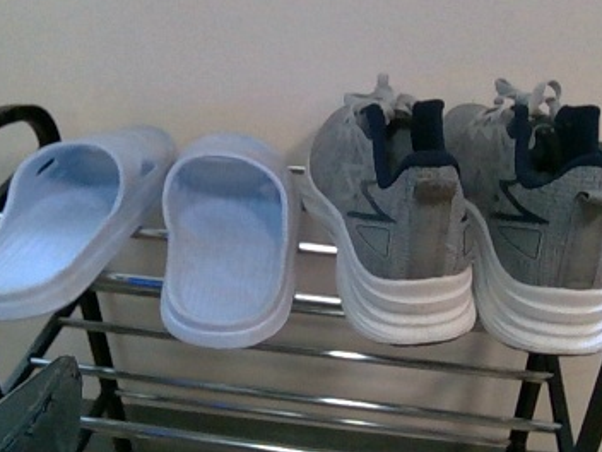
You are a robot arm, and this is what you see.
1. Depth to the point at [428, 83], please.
53.7 cm.
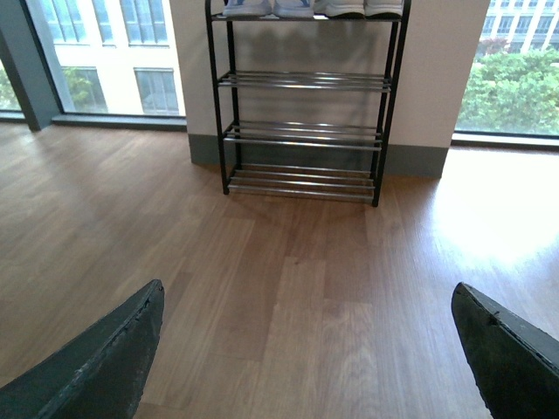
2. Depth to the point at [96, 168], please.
129.5 cm.
